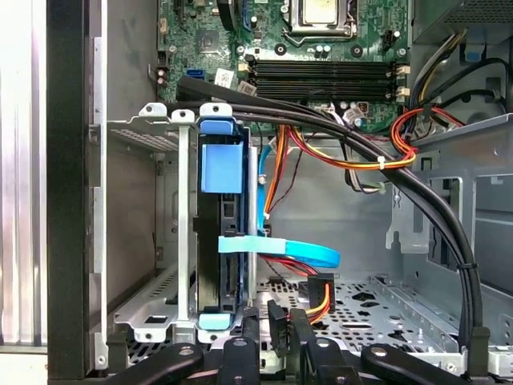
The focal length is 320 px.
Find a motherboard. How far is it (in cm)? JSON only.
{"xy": [321, 54], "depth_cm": 30.8}
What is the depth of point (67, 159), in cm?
15.4
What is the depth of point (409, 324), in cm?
22.2
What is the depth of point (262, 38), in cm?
30.9
